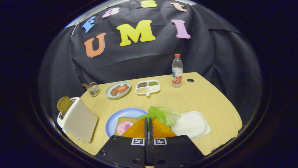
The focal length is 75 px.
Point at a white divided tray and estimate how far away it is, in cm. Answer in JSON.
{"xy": [148, 87], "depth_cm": 48.8}
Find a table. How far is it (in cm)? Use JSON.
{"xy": [209, 95], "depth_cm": 33.5}
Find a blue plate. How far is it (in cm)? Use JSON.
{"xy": [116, 116], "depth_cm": 28.8}
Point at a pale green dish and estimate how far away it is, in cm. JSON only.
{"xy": [117, 89], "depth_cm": 49.8}
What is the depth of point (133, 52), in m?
0.64
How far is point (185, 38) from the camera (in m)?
0.56
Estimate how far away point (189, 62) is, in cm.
72.1
